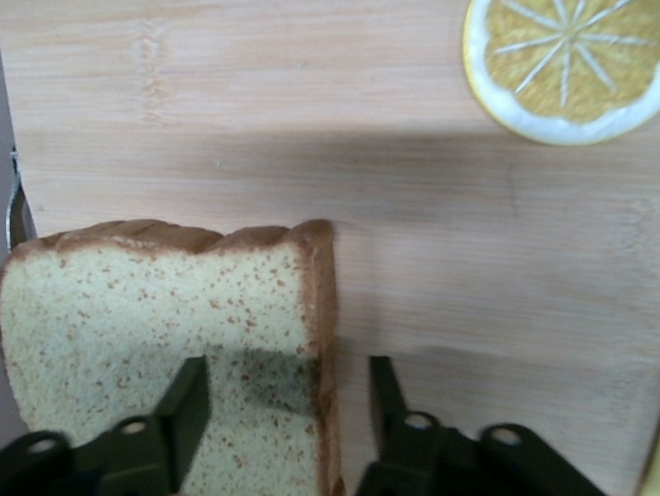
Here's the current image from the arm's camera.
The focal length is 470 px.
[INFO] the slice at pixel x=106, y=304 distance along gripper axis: 14 mm.
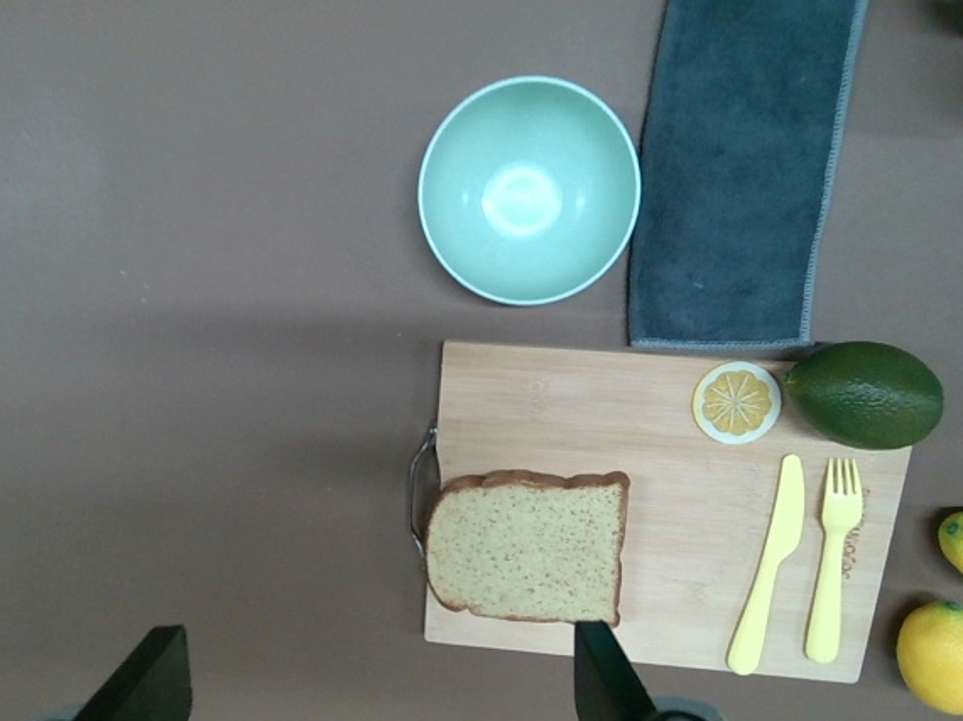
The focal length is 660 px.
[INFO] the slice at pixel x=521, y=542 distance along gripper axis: 295 mm.
